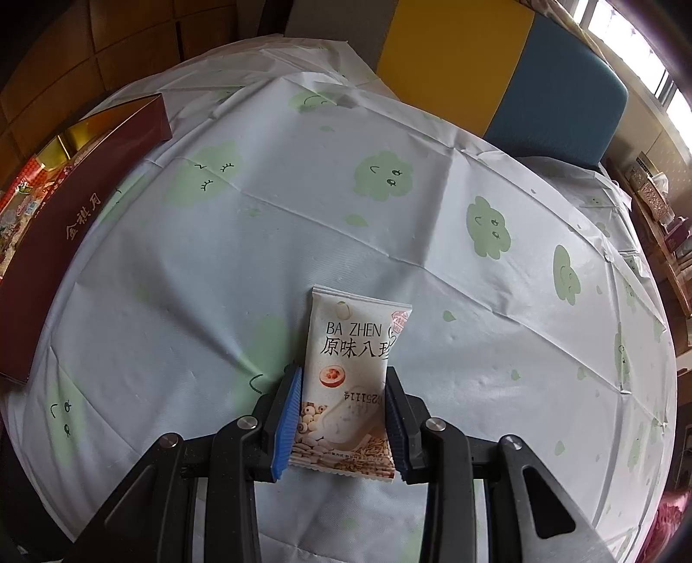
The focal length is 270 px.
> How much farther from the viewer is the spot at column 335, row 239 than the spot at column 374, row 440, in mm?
55 millimetres
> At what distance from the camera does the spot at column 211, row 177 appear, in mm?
161 millimetres
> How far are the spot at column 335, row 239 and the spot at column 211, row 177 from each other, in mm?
106 millimetres
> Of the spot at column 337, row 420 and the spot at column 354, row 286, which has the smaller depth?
the spot at column 337, row 420
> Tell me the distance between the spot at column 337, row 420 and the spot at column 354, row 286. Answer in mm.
71 millimetres
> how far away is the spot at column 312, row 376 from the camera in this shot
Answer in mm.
110 millimetres
